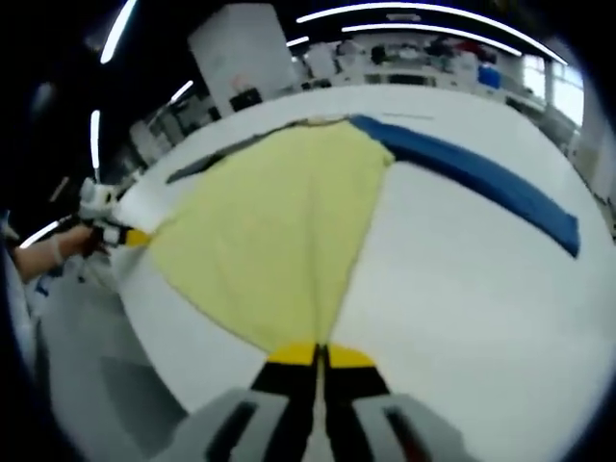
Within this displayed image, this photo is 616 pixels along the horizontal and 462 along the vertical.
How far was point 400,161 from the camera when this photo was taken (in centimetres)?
22.9

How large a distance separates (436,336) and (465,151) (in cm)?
26.9

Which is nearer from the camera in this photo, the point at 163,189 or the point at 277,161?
the point at 277,161

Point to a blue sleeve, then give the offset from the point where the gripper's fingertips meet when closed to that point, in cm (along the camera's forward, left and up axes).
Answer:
(481, 167), offset (5.6, -20.2, 16.2)

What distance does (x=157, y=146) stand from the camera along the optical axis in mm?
3499

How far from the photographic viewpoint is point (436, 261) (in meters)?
0.138

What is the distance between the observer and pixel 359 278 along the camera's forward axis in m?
0.148

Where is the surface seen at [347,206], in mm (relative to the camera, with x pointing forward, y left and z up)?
(192, -29, 42)

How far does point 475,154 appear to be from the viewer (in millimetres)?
208

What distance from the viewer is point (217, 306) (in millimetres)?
161

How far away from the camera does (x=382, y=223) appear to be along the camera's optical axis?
17.4 cm

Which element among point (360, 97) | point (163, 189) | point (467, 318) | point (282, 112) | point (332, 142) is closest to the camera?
point (467, 318)

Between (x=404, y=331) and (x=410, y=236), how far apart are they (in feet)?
0.264

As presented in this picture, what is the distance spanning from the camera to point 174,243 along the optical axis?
24.5 centimetres

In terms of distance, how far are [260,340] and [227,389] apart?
0.163 ft

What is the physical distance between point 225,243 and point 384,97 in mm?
639

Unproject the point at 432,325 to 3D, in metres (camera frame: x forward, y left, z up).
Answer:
(0.111, -0.075, -0.050)

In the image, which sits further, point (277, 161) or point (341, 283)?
point (277, 161)
